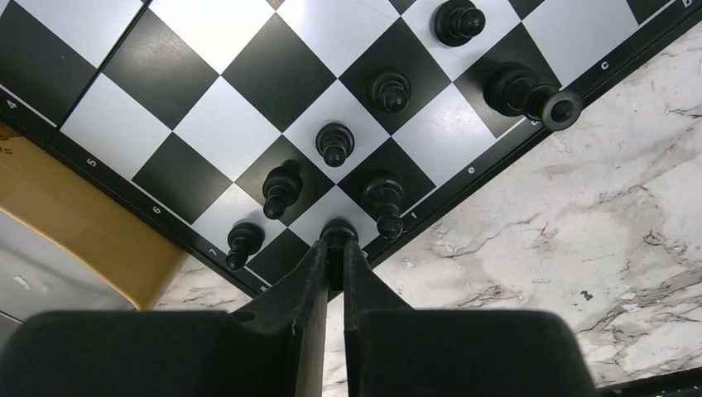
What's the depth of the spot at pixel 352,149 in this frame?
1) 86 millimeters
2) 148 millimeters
2
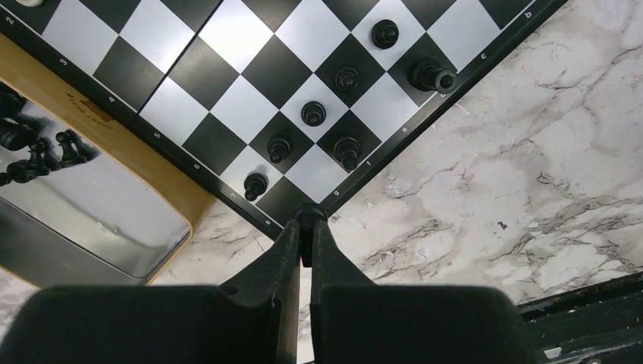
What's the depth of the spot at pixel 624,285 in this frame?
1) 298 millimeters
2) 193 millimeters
1
